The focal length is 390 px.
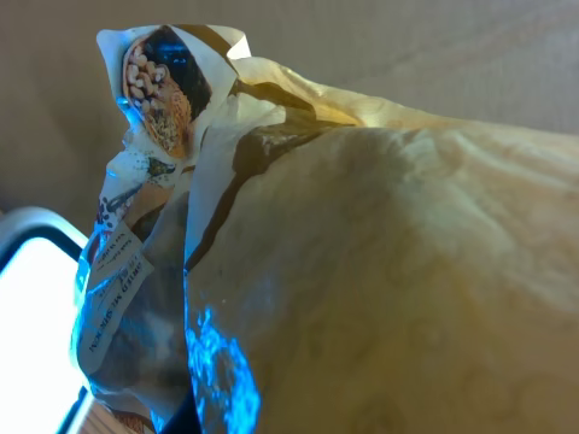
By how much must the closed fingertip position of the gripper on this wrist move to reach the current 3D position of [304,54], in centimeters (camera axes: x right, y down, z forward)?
(1.4, -12.0, 11.2)

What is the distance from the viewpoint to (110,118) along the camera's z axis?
0.739ft

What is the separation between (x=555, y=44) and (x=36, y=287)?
0.872ft

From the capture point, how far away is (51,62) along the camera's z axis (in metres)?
0.214

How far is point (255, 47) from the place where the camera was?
206 mm

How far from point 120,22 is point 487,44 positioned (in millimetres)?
192

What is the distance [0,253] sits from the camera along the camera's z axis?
145 mm

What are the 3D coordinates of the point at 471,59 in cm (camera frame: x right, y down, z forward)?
(9.2, -8.0, 20.3)

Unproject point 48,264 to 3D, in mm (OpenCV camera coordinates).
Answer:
(-103, 20, 161)

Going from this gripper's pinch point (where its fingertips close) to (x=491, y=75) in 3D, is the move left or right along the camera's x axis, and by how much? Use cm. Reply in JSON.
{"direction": "right", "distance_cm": 10.9}

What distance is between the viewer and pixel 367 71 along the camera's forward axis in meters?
0.209

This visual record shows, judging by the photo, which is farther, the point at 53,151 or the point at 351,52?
the point at 53,151

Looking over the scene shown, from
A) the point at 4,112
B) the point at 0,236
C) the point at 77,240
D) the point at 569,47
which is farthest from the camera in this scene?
the point at 4,112

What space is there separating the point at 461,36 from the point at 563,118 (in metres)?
0.071

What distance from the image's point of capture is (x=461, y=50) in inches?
7.94

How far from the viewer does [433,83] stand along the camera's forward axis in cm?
20.9

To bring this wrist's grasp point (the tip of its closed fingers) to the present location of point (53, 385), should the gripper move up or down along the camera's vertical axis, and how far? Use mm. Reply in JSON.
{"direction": "down", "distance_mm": 37}

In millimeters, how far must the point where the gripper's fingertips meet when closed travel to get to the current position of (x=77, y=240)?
123

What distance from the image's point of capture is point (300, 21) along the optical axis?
0.201 m

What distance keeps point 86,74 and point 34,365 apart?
157mm

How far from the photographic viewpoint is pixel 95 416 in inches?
10.19

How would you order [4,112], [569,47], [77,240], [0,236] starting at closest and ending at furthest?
[0,236] → [77,240] → [569,47] → [4,112]

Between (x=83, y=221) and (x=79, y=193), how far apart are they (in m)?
0.019

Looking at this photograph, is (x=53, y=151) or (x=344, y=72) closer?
(x=344, y=72)

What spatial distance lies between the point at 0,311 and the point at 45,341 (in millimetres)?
23

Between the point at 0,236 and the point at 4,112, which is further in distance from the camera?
the point at 4,112

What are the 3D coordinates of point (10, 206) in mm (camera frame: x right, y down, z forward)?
(-185, -7, 247)
